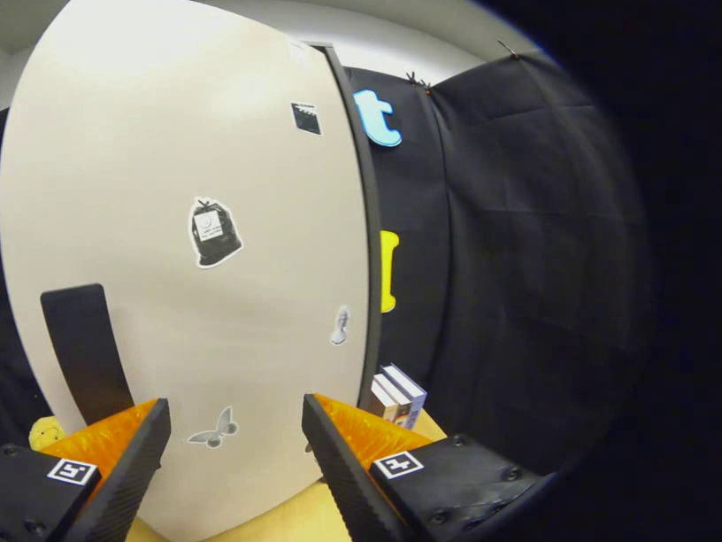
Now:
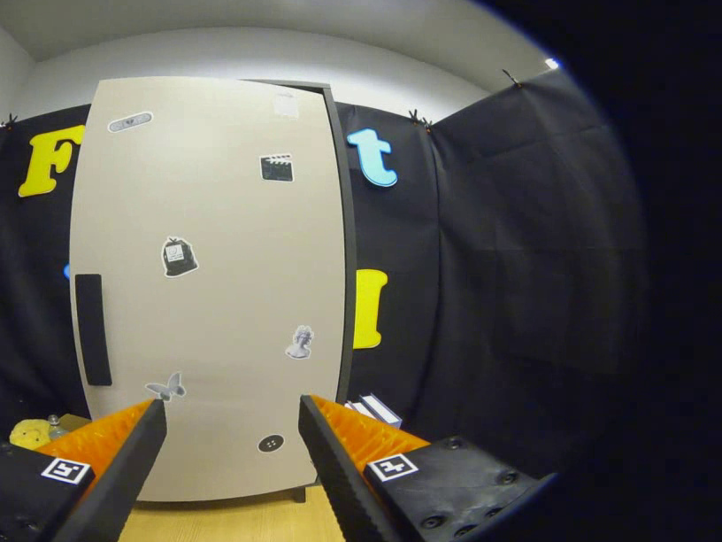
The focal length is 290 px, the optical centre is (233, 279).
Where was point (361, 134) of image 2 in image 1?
[361, 94]
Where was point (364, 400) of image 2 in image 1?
[386, 371]
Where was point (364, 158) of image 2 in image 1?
[366, 117]
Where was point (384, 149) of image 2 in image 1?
[385, 109]
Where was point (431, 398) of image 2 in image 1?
[446, 368]
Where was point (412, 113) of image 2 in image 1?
[410, 75]
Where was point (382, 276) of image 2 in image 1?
[393, 237]
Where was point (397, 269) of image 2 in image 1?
[408, 229]
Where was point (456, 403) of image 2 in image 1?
[472, 369]
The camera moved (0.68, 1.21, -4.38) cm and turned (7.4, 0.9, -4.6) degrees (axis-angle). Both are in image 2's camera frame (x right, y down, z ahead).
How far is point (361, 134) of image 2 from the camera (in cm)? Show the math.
Match in image 1: (361, 94)
Lens distortion: too large to triangulate
Estimated depth ≈ 91.2 cm
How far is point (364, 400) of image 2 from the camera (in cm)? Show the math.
Match in image 1: (386, 371)
Lens distortion: too large to triangulate
Estimated depth ≈ 60.8 cm
